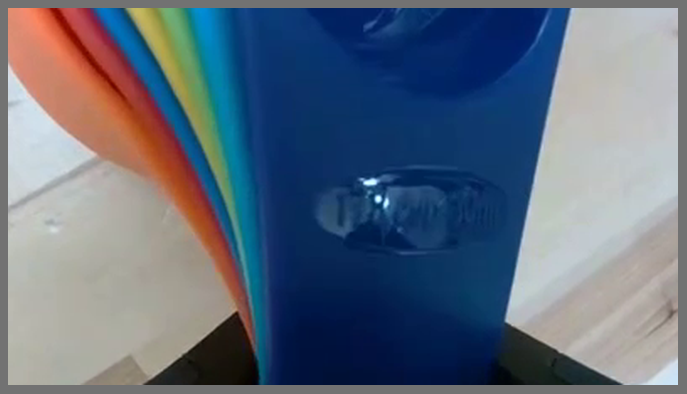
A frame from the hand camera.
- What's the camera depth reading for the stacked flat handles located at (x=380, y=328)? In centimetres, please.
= 6.7
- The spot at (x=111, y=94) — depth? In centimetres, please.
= 8.1
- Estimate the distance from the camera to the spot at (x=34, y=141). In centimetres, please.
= 11.8
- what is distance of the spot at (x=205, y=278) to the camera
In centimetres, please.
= 13.0
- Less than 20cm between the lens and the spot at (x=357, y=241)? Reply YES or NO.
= YES
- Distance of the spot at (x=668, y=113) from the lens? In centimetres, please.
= 16.5
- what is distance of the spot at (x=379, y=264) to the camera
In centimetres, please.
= 6.5
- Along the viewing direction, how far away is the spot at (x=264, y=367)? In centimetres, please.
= 6.9
